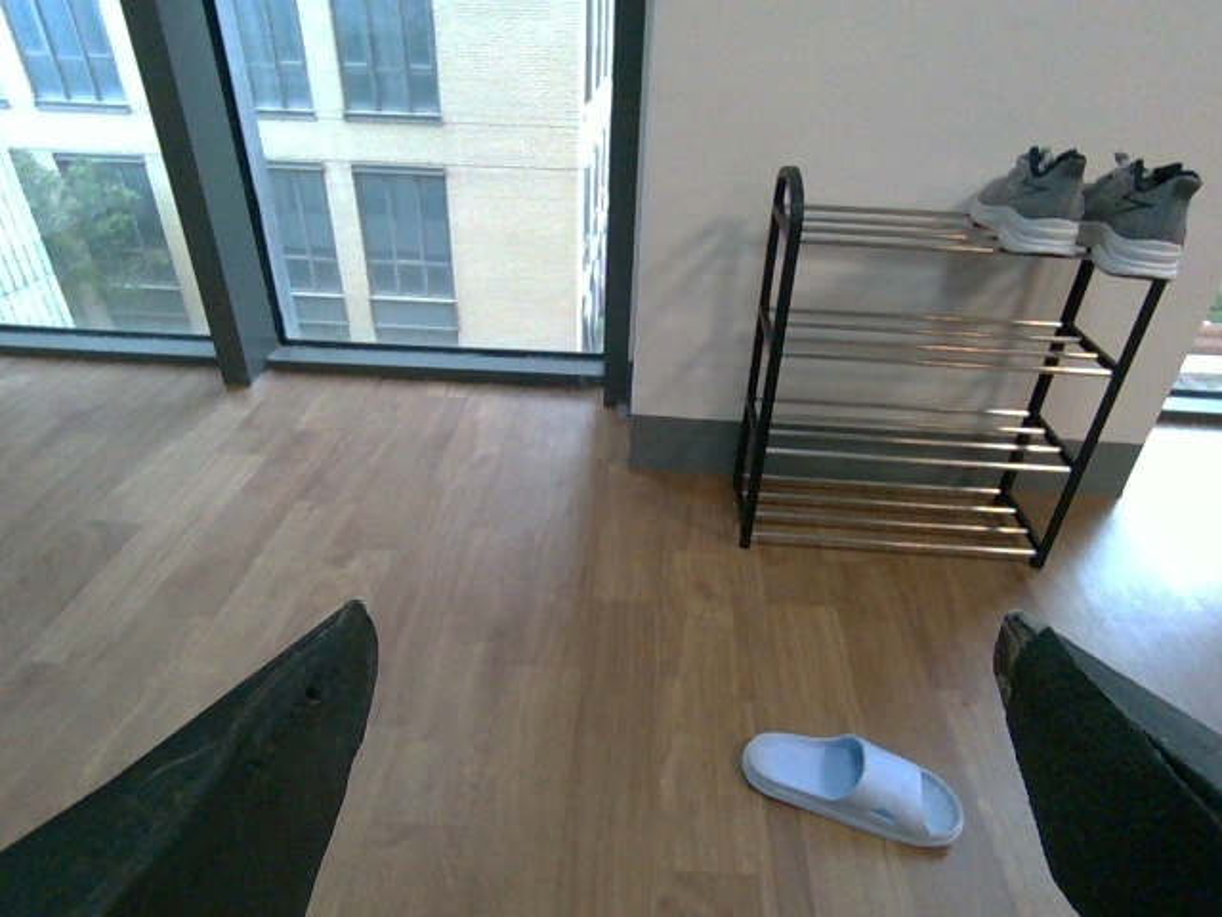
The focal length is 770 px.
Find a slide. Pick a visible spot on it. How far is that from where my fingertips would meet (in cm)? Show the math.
Where the fingertips would meet: pixel (676, 629), depth ≈ 10.2 cm
Slide: pixel (854, 788), depth ≈ 74.7 cm
Forward = object depth − fingertip depth = 74.7 − 10.2 = 64.5 cm
Right of the fingertips ≈ 23.2 cm
Down from the fingertips ≈ 29.4 cm
Straight-line distance = √(forward² + right² + down²) = √(64.5² + 23.2² + 29.4²) = 74.6 cm
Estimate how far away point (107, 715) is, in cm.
87.9
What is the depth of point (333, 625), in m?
0.091
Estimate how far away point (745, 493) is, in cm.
121.0
